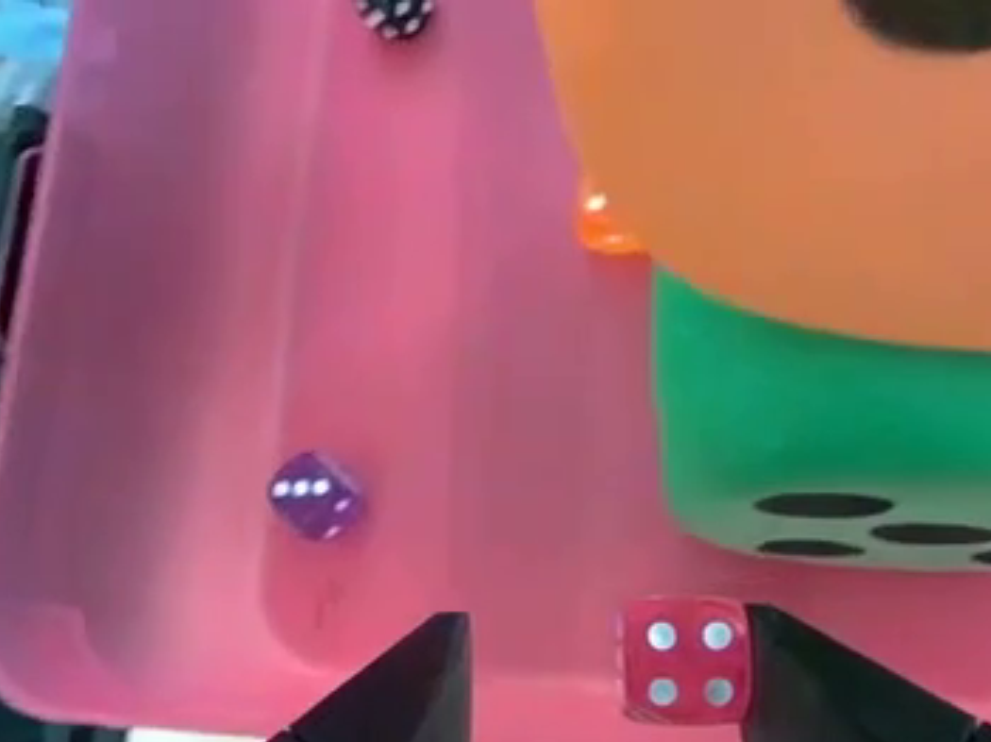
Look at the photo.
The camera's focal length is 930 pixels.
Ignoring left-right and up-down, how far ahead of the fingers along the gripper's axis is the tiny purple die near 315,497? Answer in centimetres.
7.9 centimetres
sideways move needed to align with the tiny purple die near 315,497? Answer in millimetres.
left 54 millimetres
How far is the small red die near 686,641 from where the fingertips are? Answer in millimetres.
10 millimetres
